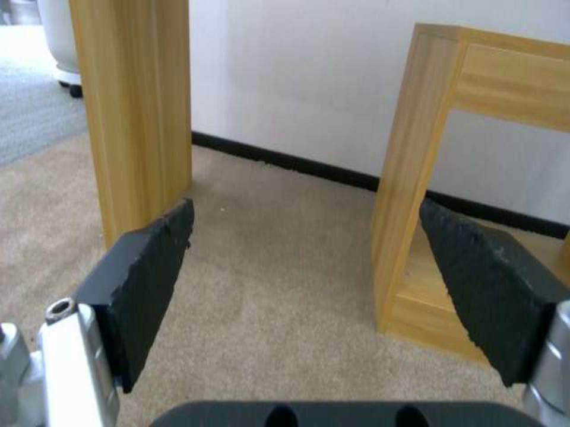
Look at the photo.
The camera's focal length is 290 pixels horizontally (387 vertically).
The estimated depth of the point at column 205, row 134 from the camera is 130.6cm.
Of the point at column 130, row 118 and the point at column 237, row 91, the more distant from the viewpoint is the point at column 237, row 91.
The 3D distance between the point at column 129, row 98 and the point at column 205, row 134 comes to 60.9cm.
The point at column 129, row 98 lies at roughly 70.0cm from the camera.
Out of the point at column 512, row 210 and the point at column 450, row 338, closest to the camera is the point at column 450, row 338.
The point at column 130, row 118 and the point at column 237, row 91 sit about 56.2cm from each other.
